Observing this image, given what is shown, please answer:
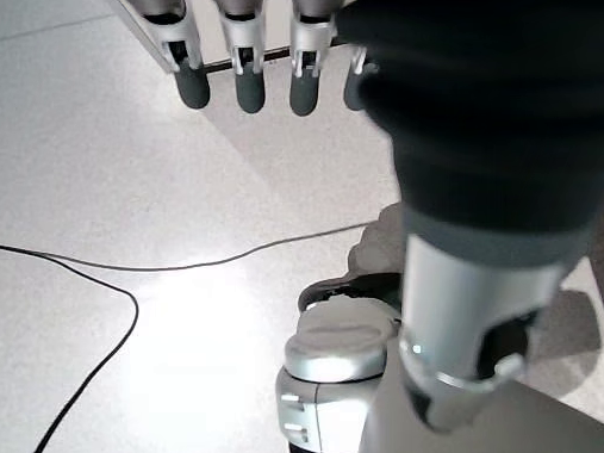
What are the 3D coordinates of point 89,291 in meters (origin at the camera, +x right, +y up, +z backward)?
(-0.355, -0.109, -0.592)

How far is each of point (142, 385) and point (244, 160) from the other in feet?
1.319

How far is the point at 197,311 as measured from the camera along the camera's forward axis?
0.580 m

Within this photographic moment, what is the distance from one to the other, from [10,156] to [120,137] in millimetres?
212

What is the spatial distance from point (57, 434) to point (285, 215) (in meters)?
0.504

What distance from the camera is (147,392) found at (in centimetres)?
56.1

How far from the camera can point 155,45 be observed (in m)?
0.581

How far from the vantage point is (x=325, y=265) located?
588mm

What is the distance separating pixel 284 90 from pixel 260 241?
268 millimetres

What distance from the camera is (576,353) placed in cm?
56.1

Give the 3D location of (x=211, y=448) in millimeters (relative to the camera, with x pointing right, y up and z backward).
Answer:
(-138, -337, -544)

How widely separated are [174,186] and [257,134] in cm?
17.1

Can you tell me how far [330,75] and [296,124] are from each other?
3.98 inches

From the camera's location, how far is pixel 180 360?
0.567m

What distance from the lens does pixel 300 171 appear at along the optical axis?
0.616 m

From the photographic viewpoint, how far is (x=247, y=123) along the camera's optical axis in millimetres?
636

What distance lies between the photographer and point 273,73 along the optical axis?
647 mm

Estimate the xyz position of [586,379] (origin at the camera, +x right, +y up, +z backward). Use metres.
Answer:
(0.406, -0.220, -0.555)
